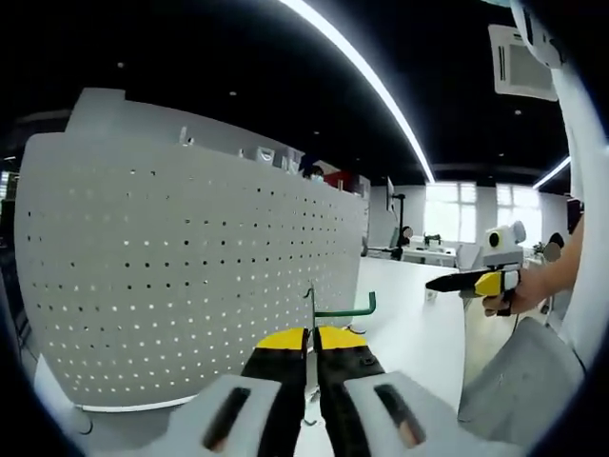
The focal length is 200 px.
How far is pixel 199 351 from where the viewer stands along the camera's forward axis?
0.219 meters

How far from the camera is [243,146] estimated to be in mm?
2837

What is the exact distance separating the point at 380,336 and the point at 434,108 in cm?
318.0

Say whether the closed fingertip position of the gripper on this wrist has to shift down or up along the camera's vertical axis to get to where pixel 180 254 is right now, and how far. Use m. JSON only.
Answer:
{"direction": "up", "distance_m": 0.025}

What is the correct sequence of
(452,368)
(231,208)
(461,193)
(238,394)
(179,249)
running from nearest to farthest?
(238,394) < (179,249) < (231,208) < (452,368) < (461,193)

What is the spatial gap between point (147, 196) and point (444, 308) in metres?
0.935

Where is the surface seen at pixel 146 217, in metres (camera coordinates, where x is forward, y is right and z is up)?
(0.170, -0.179, 0.017)

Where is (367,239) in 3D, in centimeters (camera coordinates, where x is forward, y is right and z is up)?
(526.0, 161.9, -17.2)

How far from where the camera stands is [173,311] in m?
0.196

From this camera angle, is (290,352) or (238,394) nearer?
(238,394)

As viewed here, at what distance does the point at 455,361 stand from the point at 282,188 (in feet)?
1.782

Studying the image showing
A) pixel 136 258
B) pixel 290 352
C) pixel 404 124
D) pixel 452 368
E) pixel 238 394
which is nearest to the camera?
pixel 238 394

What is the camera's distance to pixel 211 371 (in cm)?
23.1

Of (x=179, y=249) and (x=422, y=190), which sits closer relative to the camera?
(x=179, y=249)

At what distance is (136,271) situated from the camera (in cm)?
16.2

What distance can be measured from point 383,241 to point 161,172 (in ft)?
17.615

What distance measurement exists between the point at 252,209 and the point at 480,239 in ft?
20.127

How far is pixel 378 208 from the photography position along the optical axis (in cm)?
527.5

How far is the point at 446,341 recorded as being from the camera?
401 mm

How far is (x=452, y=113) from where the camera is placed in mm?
2093

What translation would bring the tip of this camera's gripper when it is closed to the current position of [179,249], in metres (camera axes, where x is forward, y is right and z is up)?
(0.080, -0.150, 0.030)

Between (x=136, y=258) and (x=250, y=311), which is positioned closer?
(x=136, y=258)

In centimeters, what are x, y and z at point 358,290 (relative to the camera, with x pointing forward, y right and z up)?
(92.1, 24.4, -27.8)

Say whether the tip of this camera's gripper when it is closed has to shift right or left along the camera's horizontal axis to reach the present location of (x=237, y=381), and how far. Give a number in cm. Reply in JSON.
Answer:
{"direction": "left", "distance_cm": 2.2}

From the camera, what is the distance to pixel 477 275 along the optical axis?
226mm

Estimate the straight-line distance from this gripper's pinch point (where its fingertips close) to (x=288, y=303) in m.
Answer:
0.241

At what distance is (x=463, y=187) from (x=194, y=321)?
6424mm
